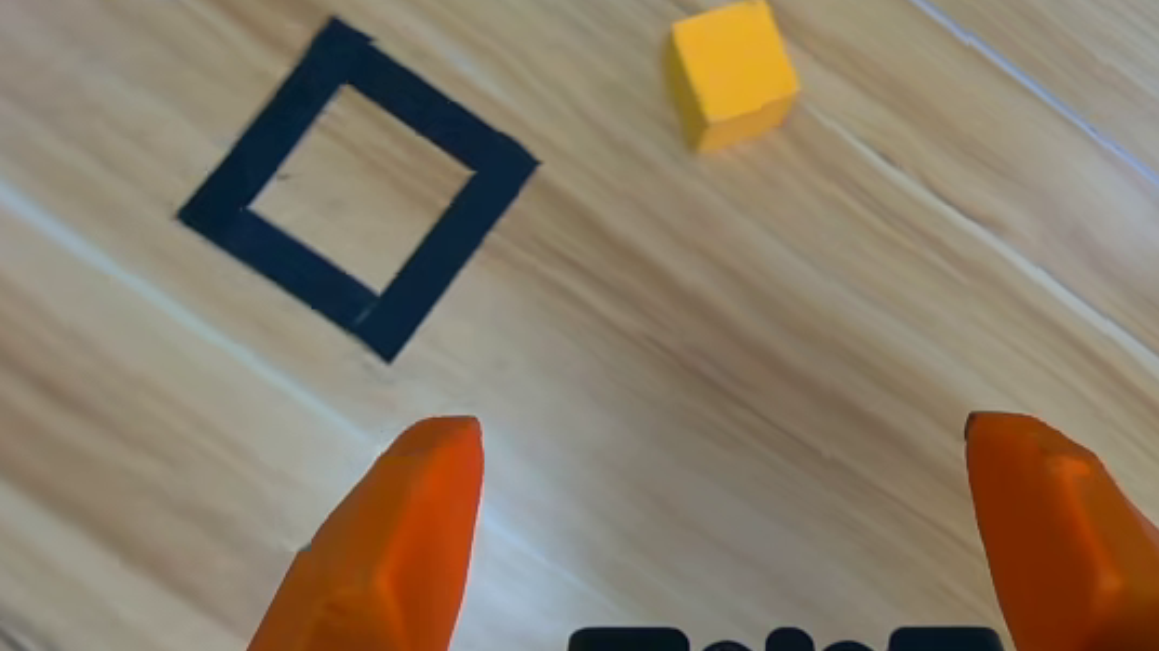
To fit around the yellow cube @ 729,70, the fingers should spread 5 cm.
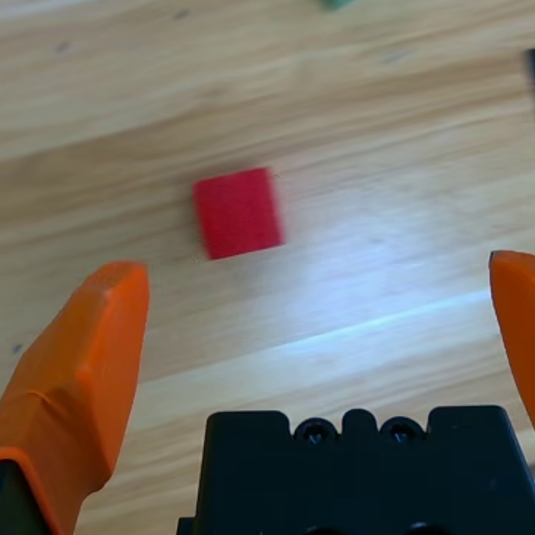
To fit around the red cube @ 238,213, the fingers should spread 4 cm.
